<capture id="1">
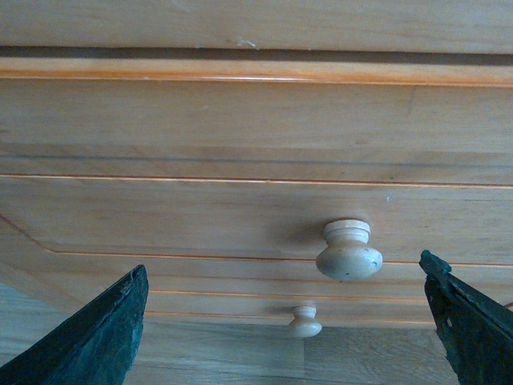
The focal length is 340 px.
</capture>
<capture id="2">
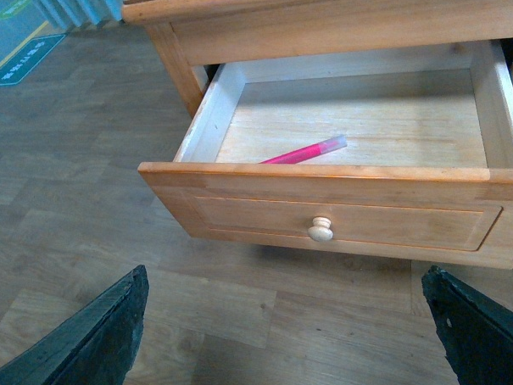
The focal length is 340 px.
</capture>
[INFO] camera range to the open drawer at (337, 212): 32.3 cm
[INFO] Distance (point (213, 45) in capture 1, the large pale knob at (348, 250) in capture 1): 8.1 cm
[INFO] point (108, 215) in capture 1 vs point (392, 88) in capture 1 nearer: point (392, 88) in capture 1
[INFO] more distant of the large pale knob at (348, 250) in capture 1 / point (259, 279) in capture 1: point (259, 279) in capture 1
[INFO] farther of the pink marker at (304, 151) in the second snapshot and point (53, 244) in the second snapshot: point (53, 244) in the second snapshot
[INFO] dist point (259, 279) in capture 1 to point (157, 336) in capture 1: 29.1 cm
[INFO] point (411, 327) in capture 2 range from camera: 56.5 cm
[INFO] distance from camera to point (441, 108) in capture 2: 43.5 cm
